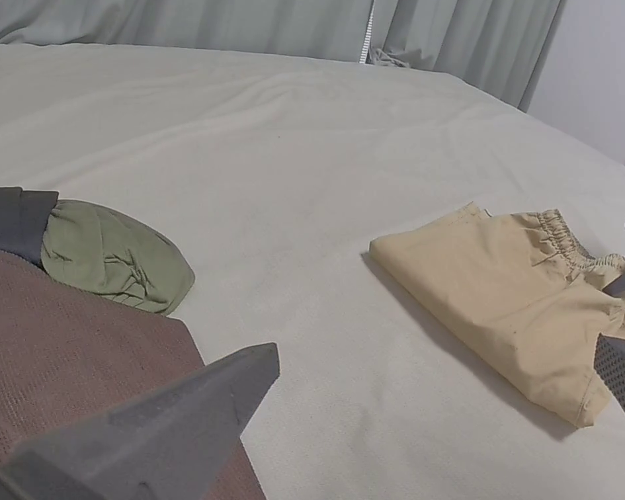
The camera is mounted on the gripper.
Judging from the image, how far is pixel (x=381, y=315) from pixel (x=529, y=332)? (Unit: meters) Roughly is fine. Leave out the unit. 0.13
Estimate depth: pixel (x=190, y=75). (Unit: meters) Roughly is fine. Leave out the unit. 0.76
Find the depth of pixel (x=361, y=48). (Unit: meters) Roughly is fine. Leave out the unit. 1.25
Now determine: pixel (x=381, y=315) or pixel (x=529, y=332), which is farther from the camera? pixel (x=381, y=315)
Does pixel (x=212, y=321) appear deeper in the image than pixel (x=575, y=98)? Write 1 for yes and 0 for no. 0
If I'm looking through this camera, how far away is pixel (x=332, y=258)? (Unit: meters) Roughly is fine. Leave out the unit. 0.36
